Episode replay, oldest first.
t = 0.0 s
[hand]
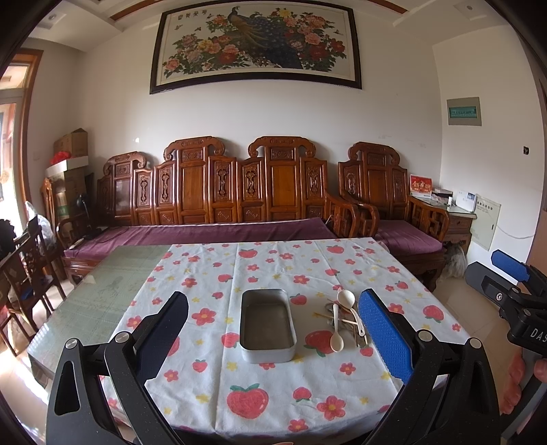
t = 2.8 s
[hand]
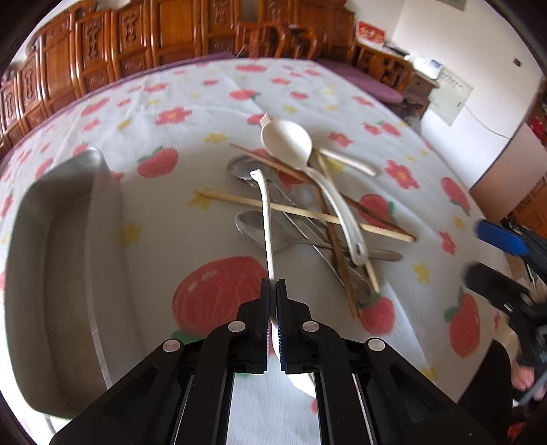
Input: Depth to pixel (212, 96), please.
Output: Roughly 0.28 metres
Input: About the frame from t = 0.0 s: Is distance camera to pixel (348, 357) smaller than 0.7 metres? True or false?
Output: True
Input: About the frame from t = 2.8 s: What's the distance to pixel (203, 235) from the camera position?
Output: Roughly 0.16 metres
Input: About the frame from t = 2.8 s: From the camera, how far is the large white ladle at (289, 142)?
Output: Roughly 0.21 metres
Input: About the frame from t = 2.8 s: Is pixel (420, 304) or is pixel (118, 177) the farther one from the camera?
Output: Pixel (118, 177)
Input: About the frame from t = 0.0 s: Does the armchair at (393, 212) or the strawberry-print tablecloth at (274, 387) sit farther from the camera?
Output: The armchair
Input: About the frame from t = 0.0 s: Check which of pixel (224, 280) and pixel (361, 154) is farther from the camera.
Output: Pixel (361, 154)
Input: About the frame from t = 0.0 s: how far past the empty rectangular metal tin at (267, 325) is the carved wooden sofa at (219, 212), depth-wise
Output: Roughly 1.06 metres
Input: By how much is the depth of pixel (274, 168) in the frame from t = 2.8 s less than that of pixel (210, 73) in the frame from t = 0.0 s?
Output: 1.08 metres
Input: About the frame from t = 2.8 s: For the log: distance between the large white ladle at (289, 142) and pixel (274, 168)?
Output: Roughly 0.04 metres
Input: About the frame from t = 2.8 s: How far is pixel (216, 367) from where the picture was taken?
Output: Roughly 0.06 metres
